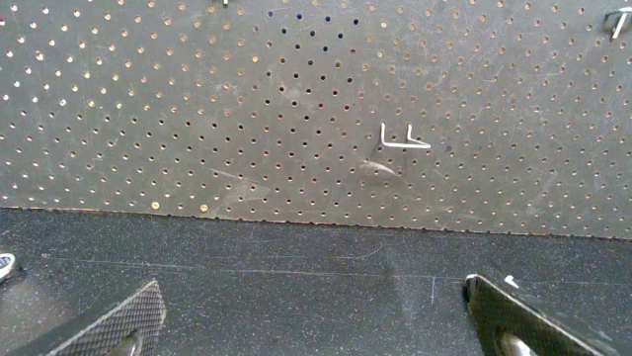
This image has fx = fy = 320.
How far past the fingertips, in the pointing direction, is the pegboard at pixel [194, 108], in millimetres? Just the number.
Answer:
231
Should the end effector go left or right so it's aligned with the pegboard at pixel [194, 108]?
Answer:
left
